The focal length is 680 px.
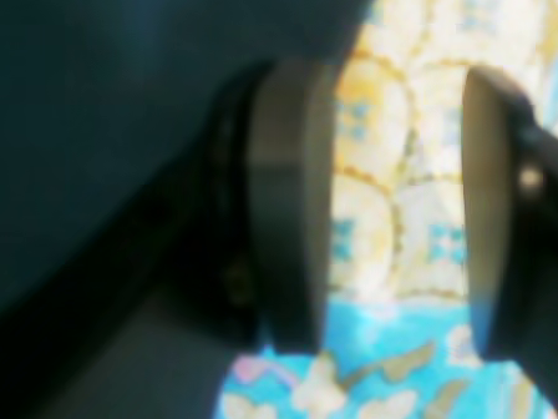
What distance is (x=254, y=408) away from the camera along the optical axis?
0.565 feet

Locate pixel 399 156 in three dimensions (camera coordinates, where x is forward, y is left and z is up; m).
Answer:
(0.166, -0.030, 0.013)

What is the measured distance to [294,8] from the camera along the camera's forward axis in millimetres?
154

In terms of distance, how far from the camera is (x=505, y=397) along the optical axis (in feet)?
0.56

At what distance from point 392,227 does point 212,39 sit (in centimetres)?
6.2

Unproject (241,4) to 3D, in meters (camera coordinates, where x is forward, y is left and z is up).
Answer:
(0.149, 0.008, 0.045)

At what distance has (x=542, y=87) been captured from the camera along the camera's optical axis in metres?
0.16

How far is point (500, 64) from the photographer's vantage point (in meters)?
0.16

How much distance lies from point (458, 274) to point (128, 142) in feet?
0.28

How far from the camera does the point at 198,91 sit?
150mm

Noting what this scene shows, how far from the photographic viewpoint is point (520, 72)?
163mm

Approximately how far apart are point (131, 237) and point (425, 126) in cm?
10.1

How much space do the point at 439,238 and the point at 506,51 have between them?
0.164 ft

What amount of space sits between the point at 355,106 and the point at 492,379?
0.253 feet

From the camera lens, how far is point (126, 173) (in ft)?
0.50

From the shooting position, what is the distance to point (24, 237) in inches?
6.07

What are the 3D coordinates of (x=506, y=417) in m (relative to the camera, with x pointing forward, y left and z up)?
(0.171, -0.058, -0.053)
